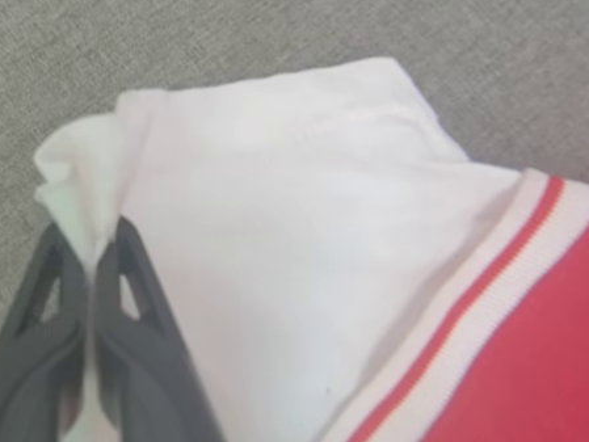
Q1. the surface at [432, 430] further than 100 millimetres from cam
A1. yep

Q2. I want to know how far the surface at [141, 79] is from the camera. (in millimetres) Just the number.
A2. 170

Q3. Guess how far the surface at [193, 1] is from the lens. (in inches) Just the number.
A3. 7.0

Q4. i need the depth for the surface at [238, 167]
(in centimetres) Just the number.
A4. 17.2

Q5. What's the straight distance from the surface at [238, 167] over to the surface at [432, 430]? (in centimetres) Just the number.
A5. 8.1

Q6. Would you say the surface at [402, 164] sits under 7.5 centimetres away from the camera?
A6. nope

